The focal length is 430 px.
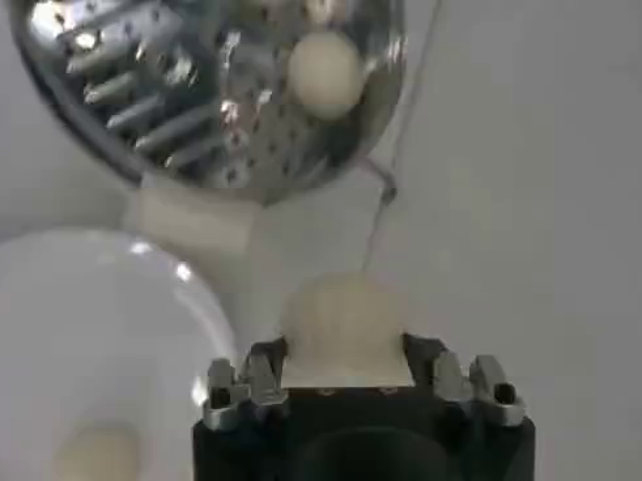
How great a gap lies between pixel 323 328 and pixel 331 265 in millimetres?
381

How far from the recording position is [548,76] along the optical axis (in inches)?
26.32

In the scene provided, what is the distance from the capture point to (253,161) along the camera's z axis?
1.253 feet

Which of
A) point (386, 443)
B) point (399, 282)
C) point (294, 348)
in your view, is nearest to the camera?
point (386, 443)

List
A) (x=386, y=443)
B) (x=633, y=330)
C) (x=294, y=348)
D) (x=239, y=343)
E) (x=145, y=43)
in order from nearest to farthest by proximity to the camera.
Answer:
(x=386, y=443), (x=294, y=348), (x=145, y=43), (x=239, y=343), (x=633, y=330)

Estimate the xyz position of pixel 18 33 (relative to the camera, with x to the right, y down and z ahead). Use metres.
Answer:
(-0.207, -0.142, 0.294)

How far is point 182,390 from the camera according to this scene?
46.9 cm

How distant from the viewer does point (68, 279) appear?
0.424 metres

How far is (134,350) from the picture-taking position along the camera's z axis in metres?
0.452

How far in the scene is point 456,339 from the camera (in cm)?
61.5

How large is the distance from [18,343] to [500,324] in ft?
1.946

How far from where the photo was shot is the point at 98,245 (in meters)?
0.428

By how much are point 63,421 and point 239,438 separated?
40.3 centimetres

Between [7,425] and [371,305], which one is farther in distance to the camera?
[7,425]

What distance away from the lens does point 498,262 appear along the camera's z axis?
24.61 inches

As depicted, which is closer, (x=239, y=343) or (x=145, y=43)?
(x=145, y=43)

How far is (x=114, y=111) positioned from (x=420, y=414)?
0.316 metres

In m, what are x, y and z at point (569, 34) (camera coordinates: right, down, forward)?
(0.406, -0.336, 0.688)

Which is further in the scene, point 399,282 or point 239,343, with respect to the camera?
point 399,282

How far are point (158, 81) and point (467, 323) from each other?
50.6 cm

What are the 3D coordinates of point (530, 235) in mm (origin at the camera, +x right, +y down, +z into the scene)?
(319, -7, 642)

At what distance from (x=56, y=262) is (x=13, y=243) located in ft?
0.128

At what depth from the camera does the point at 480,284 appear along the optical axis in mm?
625
